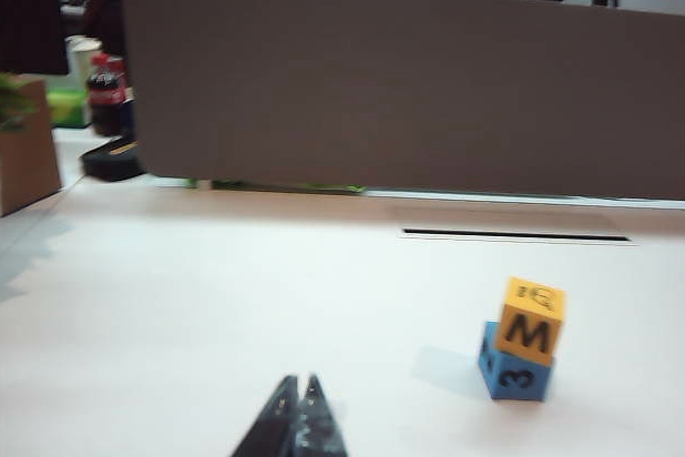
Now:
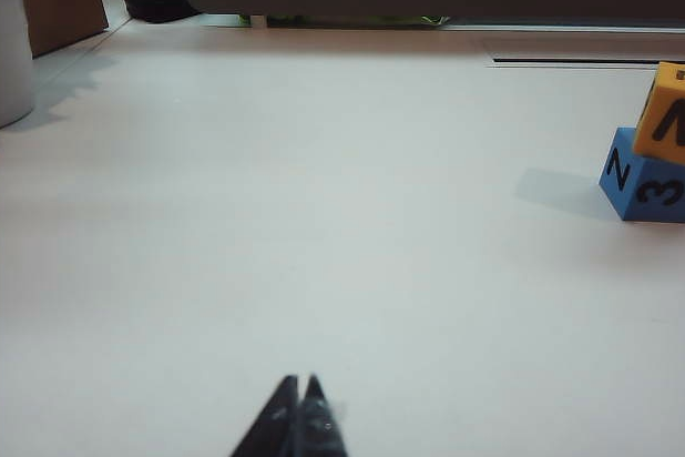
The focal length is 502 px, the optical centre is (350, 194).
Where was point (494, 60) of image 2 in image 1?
[403, 230]
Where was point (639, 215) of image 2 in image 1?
[504, 395]
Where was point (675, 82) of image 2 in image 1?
[516, 299]
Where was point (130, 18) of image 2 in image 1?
[84, 175]
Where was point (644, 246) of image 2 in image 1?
[505, 424]
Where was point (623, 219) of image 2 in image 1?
[492, 397]
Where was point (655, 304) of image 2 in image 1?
out of view
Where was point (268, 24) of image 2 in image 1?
[213, 187]
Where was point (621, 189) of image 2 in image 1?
[490, 372]
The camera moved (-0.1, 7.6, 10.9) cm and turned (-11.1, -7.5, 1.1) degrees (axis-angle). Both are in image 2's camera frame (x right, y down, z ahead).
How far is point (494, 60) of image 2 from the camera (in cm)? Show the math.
Same point in image 1: (403, 230)
Lens distortion: small
Without the rotation = (403, 230) rotated by (11.1, 7.5, -1.1) degrees = (471, 130)
Shift in y = 130 - 60 = 70 px
Pixels from centre = 130 - 194 = -64 px
Depth = (focal length * move down - pixels from centre * move ahead) / shift = (502 * 7.6 - (-64) * 10.9) / 70 = (3815.2 - (-697.6)) / 70 = 4512.8 / 70 = 64.5 cm
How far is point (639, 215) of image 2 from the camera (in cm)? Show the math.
Same point in image 1: (504, 395)
Lens distortion: small
Without the rotation = (504, 395) rotated by (11.1, 7.5, -1.1) degrees = (571, 292)
Shift in y = 292 - 215 = 77 px
Pixels from centre = 292 - 194 = 98 px
Depth = (focal length * move down - pixels from centre * move ahead) / shift = (502 * 7.6 - 98 * 10.9) / 77 = (3815.2 - 1068.2) / 77 = 2747 / 77 = 35.7 cm
